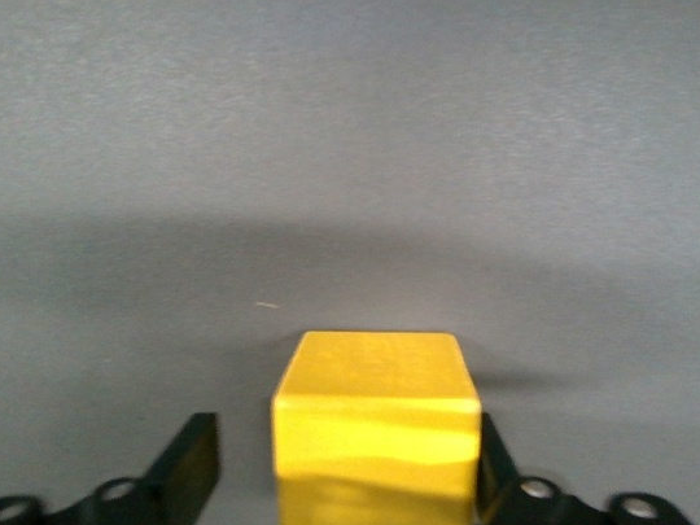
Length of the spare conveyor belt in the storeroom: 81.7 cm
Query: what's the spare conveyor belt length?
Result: 81.7 cm
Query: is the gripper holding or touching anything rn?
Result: The right finger looks to be against the yellow block, but there's a gap on the left, so it isn't clearly gripped.
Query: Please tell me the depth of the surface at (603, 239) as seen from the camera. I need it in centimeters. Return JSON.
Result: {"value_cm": 15.6}
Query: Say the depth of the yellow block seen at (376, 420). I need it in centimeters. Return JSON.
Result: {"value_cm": 11.6}
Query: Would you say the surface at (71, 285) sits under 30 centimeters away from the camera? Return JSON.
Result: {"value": true}
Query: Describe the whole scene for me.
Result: A smooth grey surface fills most of the frame, with soft shadows across the middle. A bright yellow block is at the bottom edge between two black gripper fingers, and each finger has round silvery fasteners. A tiny pale sliver lies on the surface just beyond the block.
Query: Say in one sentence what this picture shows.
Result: A yellow block sits between two black gripper fingers over a plain grey surface.
